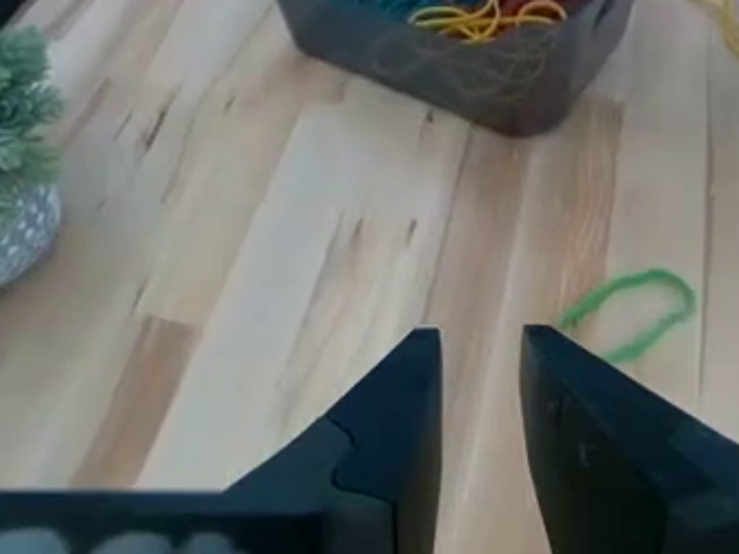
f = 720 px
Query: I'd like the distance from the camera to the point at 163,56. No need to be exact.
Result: 45 centimeters
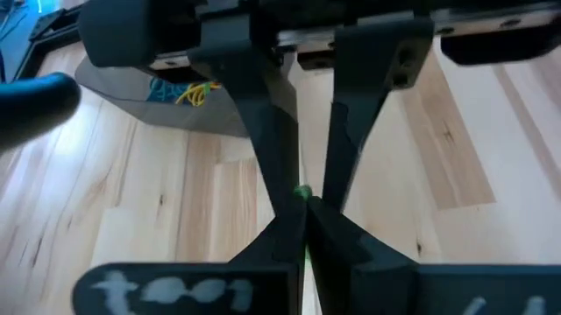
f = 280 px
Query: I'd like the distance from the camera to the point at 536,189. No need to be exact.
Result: 18 centimeters
